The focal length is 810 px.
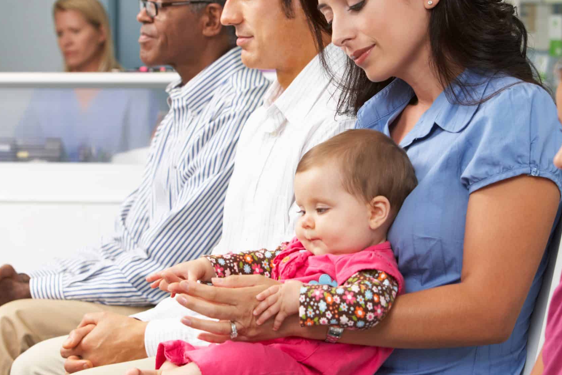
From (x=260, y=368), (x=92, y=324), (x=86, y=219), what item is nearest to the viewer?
(x=260, y=368)

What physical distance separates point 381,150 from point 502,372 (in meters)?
0.36

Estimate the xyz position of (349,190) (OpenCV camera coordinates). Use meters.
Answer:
(0.10, 0.00, 1.15)

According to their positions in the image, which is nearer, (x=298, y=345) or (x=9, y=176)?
(x=298, y=345)

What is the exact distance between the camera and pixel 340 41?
1.23 metres

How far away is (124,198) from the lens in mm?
2339

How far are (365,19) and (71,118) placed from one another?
1.47 meters

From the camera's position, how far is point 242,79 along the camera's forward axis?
1.94 meters

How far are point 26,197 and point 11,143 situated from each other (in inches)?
8.0

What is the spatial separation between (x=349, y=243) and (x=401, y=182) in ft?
0.37

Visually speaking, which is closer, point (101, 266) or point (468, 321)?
point (468, 321)

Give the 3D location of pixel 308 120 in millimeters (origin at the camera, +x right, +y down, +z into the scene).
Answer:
(51, -124, 1507)

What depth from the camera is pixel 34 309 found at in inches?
71.9

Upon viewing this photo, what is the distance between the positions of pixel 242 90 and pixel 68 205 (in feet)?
2.52

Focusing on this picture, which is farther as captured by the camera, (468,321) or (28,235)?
(28,235)

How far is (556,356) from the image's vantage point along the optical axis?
859 mm

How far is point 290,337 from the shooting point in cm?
109

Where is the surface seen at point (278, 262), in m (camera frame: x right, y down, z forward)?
(0.00, 0.12, 1.29)

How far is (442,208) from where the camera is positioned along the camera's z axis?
1115mm

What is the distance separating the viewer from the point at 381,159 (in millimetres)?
1163

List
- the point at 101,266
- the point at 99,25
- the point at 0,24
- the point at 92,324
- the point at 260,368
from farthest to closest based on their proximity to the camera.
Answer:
the point at 0,24 > the point at 99,25 > the point at 101,266 > the point at 92,324 > the point at 260,368

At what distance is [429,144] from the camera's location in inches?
46.6

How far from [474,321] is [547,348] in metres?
0.17
